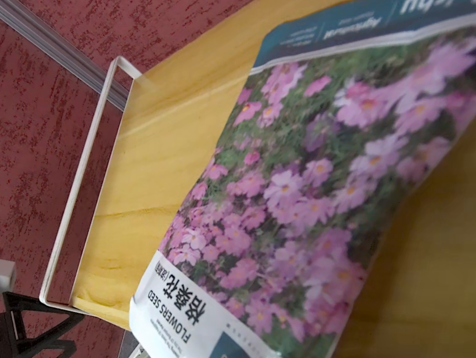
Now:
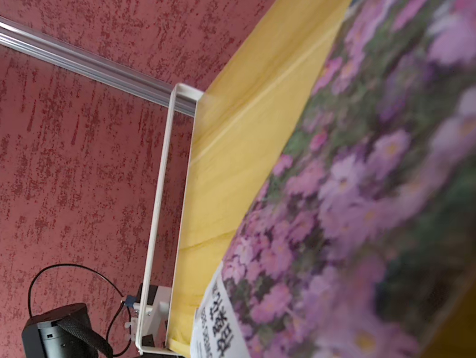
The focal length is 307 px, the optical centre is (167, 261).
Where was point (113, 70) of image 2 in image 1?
[30, 21]
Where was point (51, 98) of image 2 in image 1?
out of view
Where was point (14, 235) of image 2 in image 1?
out of view
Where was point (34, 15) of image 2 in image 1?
out of view
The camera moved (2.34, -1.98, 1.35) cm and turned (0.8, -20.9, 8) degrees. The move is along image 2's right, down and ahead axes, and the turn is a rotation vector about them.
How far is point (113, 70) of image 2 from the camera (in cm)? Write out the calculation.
Same point in image 1: (30, 21)
Lens distortion: small, but non-square pixels can throw off triangulation
Depth by eye ≈ 65.0 cm
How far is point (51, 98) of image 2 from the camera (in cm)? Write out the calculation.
Same point in image 1: out of view, so can't triangulate
Depth by eye ≈ 63.0 cm
